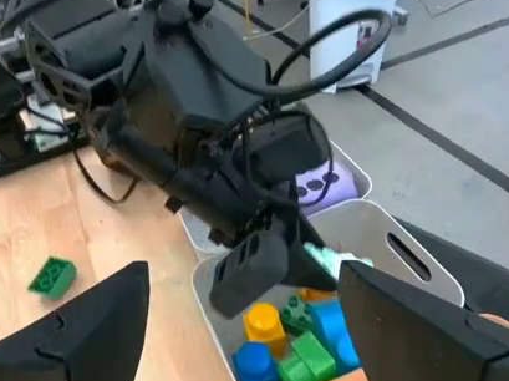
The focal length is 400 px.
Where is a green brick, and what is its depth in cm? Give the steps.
Pixel: (55, 278)
Endpoints: (42, 296), (66, 261)
Apparent size = √((66 - 42)² + (296 - 261)²) = 42 px
Real size ≈ 4.6 cm
Distance from the camera = focal length · real size / apparent size = 400 · 4.6 / 42 = 43.8 cm
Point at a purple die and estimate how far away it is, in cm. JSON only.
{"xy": [342, 192], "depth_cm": 40.4}
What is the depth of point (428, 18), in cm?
262.9
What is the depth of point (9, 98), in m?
0.568
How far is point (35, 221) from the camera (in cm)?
55.4
